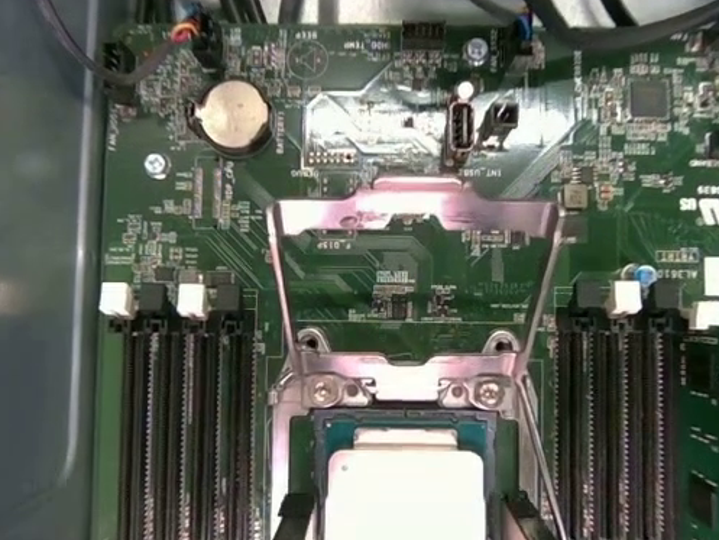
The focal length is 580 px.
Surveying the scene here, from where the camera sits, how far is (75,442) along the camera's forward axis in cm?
16.2

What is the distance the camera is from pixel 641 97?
16.8cm

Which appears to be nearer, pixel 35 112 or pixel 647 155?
pixel 35 112

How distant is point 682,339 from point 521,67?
9.1 cm

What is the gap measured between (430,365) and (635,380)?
0.058 meters

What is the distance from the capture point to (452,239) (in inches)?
6.61

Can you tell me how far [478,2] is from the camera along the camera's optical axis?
0.135 metres

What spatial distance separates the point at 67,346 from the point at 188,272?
38 millimetres

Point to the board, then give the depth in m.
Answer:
(204, 271), 0.170 m

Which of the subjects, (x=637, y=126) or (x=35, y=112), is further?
(x=637, y=126)

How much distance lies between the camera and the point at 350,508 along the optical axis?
151 millimetres

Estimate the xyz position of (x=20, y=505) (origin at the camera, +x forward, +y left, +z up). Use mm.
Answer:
(139, 82, -57)

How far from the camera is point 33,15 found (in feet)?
0.471

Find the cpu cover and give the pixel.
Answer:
[414, 212]

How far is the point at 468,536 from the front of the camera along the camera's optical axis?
150 millimetres

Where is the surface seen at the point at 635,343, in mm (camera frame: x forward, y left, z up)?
(159, -78, -21)

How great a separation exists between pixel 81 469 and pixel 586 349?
147 millimetres

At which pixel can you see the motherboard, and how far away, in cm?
(177,199), 17.2 cm

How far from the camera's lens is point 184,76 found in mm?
175
